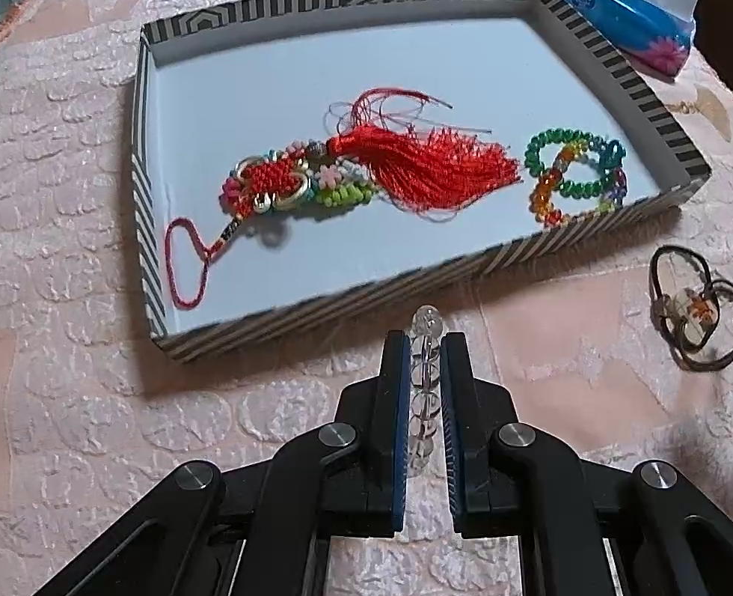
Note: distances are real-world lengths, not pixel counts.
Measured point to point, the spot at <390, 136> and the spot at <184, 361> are 15.6 centimeters apart.
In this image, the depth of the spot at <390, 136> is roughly 23.8 centimeters.
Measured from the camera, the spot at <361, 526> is 7.2 centimeters away.
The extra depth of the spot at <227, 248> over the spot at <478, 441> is 14.5 centimeters.
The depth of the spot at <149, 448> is 18.5 centimeters.
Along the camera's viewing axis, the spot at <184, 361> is 19.5 centimeters out.
